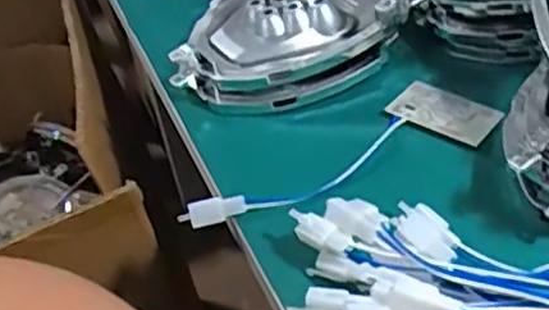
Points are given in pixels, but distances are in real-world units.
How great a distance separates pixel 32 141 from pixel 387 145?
2.177ft

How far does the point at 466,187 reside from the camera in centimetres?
40.4

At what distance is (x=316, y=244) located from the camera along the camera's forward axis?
1.187 ft

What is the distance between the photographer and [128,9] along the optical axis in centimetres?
62.7

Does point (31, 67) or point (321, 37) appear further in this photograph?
point (31, 67)

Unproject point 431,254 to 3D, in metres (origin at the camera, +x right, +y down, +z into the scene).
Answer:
(0.072, 0.045, 0.341)

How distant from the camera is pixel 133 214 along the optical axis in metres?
0.440

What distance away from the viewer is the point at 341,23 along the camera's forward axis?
46.6cm

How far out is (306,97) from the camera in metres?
0.462

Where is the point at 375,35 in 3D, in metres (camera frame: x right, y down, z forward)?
(0.062, -0.073, 0.451)

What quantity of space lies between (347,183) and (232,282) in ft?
2.802

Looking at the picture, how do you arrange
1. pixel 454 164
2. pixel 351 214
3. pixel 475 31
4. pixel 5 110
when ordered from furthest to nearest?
pixel 5 110, pixel 475 31, pixel 454 164, pixel 351 214

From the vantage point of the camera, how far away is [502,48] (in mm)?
463

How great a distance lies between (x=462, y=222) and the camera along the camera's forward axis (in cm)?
39.3

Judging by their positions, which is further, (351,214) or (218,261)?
(218,261)

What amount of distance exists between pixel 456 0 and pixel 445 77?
49mm

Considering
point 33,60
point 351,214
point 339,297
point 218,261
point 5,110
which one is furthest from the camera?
point 218,261

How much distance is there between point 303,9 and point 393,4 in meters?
0.061

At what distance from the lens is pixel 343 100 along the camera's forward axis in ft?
1.532

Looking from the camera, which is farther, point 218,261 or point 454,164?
point 218,261

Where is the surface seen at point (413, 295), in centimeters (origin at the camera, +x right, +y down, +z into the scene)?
(5.6, 5.6, 30.1)

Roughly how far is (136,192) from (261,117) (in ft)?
0.290

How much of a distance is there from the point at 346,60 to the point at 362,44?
0.047ft
